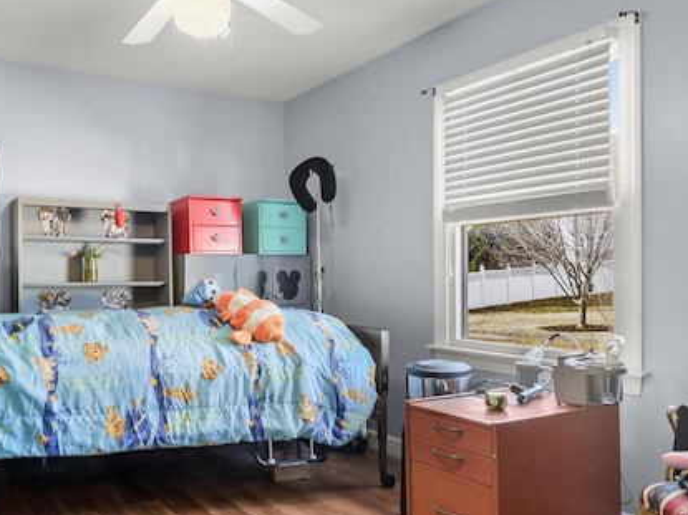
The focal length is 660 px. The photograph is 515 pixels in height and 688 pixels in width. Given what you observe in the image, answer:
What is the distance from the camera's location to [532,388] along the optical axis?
8.98 feet

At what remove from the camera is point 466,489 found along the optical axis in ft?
8.05

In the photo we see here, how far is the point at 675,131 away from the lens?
8.93 feet

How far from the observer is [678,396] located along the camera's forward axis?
2724 mm

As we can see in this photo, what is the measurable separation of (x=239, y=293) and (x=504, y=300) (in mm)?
1447

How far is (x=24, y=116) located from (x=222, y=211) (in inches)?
57.1

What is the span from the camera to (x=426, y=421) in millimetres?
2630

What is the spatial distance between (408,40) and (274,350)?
205 centimetres

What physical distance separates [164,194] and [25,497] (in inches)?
88.7

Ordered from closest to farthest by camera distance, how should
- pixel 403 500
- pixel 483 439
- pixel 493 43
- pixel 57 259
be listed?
pixel 483 439 → pixel 403 500 → pixel 493 43 → pixel 57 259

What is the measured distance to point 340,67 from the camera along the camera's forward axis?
444 centimetres

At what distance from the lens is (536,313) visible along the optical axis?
357 centimetres

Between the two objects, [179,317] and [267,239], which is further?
[267,239]

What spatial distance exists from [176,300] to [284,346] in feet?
4.62

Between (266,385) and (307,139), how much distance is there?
2.37m

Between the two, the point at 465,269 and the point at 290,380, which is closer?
the point at 290,380

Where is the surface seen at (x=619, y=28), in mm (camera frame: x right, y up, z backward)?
(1155, 972, -2908)

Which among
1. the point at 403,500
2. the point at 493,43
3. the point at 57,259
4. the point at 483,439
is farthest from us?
the point at 57,259

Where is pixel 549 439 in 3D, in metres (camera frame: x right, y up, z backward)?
(0.72, -0.65, -2.48)

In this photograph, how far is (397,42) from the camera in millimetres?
4014

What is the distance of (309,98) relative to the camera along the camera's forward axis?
498 cm

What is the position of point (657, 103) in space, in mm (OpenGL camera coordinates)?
(1243, 621, -2778)

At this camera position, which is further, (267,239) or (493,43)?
(267,239)
